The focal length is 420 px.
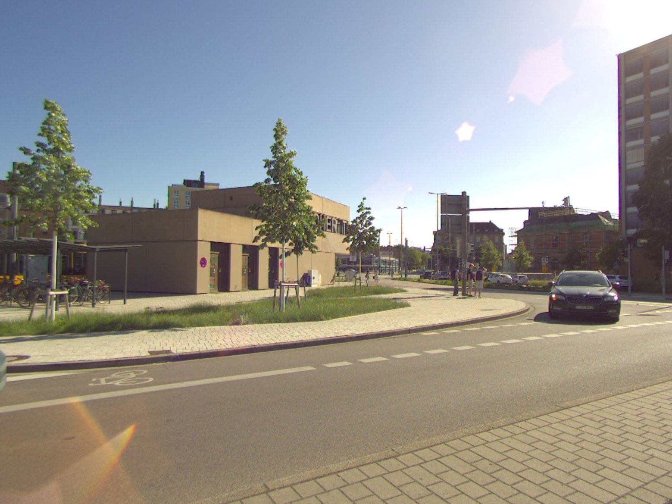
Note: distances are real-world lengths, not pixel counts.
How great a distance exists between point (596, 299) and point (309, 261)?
2490 centimetres

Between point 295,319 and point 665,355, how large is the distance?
8.01 metres

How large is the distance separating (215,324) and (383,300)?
26.6 ft

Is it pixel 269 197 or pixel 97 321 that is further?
pixel 269 197

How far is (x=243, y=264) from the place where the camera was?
2787 cm

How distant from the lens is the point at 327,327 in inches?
386

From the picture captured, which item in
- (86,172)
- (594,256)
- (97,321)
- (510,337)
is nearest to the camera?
(510,337)

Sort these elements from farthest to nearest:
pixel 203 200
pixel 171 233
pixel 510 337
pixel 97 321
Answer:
pixel 203 200 → pixel 171 233 → pixel 97 321 → pixel 510 337

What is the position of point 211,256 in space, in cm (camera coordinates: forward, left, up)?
(2490, 731, -24)

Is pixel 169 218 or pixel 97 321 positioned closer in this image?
pixel 97 321

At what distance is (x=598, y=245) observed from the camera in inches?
2900

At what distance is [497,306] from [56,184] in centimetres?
1437

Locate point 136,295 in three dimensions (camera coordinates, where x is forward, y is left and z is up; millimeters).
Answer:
(20460, 9664, -2059)

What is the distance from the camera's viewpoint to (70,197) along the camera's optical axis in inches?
454

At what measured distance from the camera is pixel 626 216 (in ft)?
240

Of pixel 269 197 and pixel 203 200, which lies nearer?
pixel 269 197

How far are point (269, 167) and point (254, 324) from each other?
5.01m

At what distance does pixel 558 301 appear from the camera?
515 inches

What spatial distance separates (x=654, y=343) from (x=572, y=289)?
5.00m

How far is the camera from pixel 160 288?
24.0 metres

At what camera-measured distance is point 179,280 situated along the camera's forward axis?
2349 centimetres

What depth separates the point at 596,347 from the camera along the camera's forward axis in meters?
7.69

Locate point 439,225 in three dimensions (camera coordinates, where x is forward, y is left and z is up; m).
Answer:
(26.50, -6.41, 1.58)
